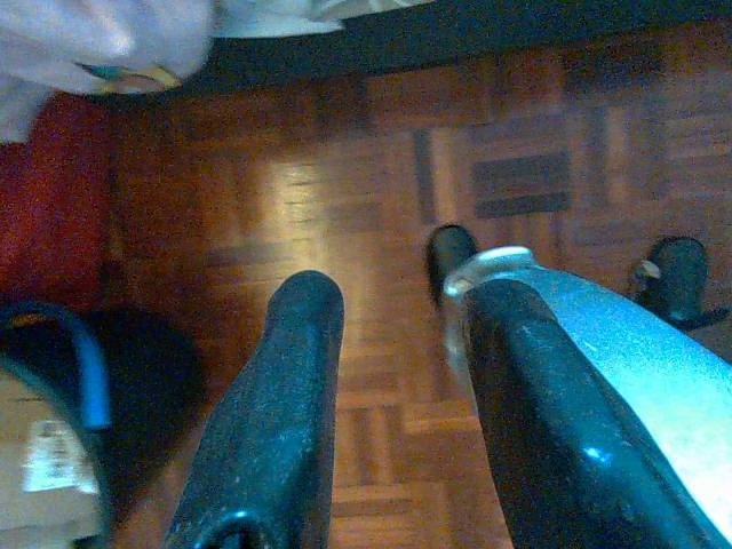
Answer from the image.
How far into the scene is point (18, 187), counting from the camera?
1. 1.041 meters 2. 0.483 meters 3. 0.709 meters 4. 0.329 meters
2.
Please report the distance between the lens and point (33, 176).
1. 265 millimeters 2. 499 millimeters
2.
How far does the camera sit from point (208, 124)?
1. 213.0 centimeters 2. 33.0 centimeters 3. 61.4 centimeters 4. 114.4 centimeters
3.
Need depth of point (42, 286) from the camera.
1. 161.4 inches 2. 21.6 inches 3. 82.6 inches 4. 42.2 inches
2.
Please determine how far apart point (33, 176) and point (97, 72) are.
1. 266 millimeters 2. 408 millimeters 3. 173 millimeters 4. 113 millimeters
1.
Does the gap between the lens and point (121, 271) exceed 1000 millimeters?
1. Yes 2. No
2.
